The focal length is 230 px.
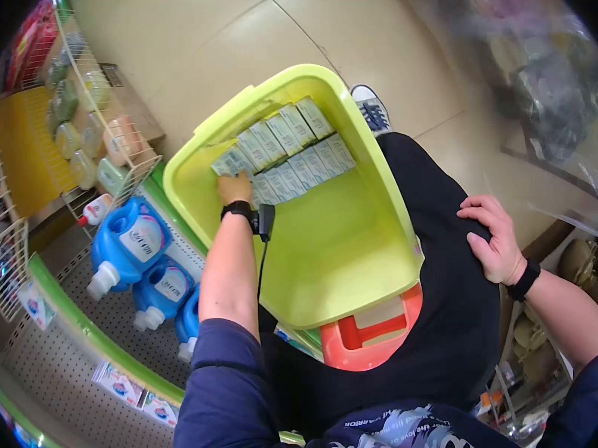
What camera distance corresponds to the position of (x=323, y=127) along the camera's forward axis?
464 mm

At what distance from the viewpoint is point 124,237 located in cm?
43.1

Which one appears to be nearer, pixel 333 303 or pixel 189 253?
pixel 333 303

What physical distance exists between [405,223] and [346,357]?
33.0 cm

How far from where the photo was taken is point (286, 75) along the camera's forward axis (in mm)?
291

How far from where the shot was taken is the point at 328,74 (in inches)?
11.21

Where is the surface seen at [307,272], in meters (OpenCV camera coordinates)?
(0.026, 0.144, 0.668)

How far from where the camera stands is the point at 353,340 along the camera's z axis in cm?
80.1

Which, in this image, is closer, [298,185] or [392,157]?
[392,157]

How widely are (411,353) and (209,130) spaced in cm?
48.8

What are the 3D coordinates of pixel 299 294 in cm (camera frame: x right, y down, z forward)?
(0.2, 19.7, 62.5)

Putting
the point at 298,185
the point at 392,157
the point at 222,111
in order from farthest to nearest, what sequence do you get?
the point at 298,185 > the point at 392,157 > the point at 222,111

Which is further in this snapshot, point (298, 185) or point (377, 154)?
point (298, 185)

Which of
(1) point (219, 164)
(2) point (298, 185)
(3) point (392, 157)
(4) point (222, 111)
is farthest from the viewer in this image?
(2) point (298, 185)

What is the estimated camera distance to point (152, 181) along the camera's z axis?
54.5cm

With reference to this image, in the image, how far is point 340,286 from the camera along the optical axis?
57.2 centimetres

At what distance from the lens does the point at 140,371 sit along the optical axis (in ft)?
0.981

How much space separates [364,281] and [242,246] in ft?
1.082

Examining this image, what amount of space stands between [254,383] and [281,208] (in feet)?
1.951

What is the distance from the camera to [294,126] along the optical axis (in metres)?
0.466

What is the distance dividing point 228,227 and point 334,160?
323mm

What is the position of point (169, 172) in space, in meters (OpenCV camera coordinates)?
(-0.244, -0.098, 0.375)

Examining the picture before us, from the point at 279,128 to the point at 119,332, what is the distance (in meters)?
0.812
